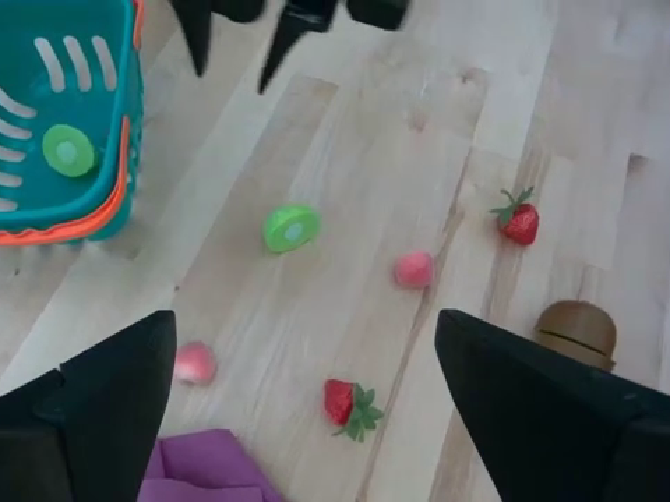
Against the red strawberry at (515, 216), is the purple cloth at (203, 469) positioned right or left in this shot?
left
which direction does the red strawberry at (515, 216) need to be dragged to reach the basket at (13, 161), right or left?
left
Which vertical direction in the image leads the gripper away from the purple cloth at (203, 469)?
up
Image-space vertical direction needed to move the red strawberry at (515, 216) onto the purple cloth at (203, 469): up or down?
down
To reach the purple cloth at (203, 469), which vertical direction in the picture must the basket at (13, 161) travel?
down
